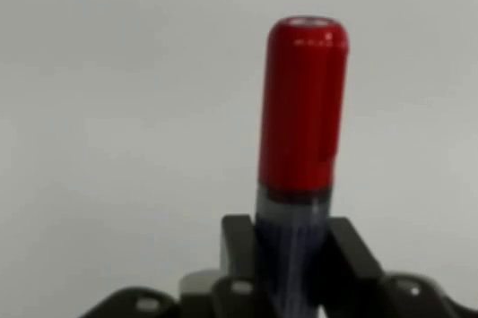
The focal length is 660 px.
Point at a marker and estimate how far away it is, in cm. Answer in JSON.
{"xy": [306, 64], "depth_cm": 14.0}
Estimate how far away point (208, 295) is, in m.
0.134
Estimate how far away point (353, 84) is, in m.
0.344
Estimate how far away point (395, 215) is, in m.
0.358
